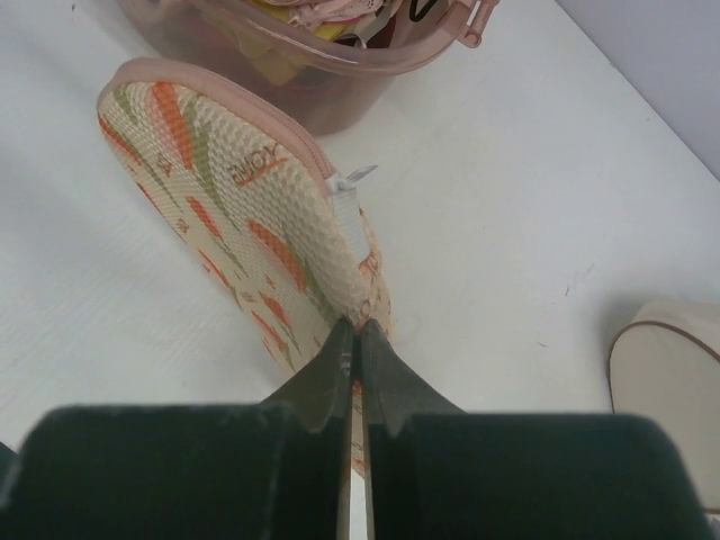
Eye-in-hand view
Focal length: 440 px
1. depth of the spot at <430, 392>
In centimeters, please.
About 8.6 centimeters.
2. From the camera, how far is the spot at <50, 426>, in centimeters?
About 3.3 centimeters.
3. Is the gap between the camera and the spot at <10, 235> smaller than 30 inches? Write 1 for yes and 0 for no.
1
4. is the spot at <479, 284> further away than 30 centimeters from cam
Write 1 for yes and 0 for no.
1
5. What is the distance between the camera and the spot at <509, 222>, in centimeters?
About 46.1 centimeters.
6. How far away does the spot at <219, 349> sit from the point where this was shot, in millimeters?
About 356 millimeters.
